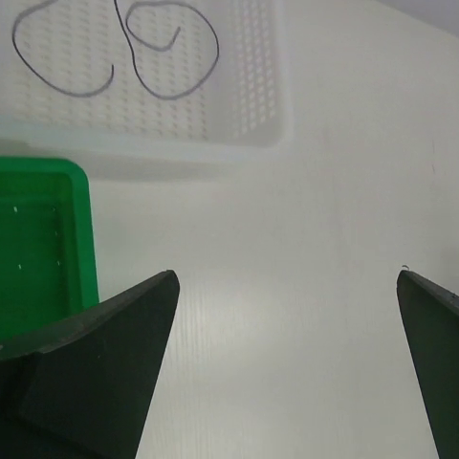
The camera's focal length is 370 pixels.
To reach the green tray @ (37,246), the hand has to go left.
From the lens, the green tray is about 32 centimetres away.
